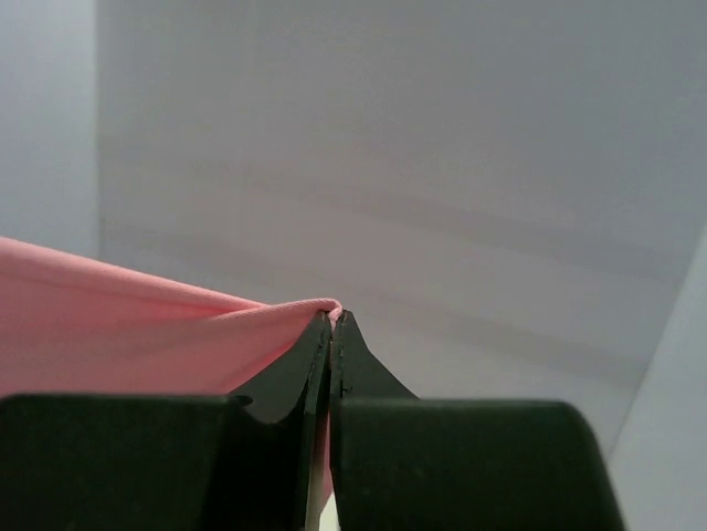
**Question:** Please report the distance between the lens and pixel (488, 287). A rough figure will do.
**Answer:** 78 cm

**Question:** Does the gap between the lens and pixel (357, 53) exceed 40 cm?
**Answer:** Yes

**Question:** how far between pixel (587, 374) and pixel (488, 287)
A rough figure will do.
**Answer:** 23 cm

